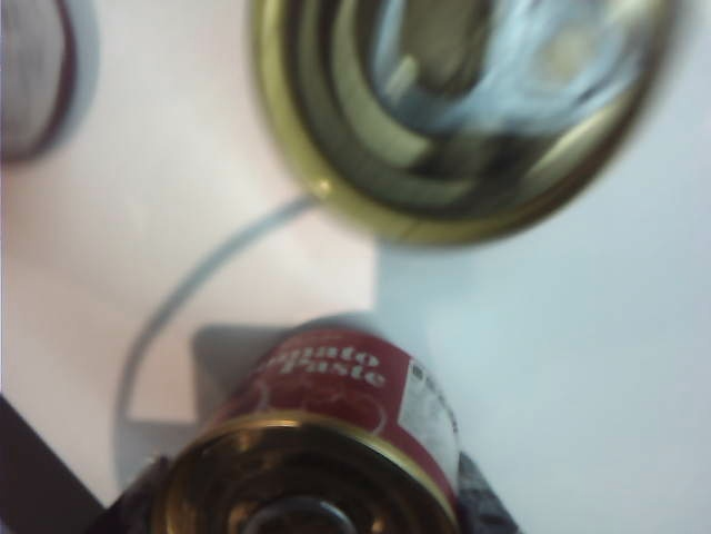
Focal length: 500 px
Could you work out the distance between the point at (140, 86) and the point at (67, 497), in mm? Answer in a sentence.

A string stretched from the point at (140, 86) to the point at (67, 497) would measure 121 mm.

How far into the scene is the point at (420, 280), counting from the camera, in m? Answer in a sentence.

In camera coordinates, the point at (420, 280) has a depth of 0.116 m.

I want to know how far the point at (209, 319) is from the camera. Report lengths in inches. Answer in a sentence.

In camera coordinates, the point at (209, 319) has a depth of 5.0 in.

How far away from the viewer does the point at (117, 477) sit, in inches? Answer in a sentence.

In camera coordinates, the point at (117, 477) has a depth of 5.8 in.

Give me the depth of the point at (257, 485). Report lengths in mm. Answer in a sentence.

The camera is separated from the point at (257, 485) by 83 mm.

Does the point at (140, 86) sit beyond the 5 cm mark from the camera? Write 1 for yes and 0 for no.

1

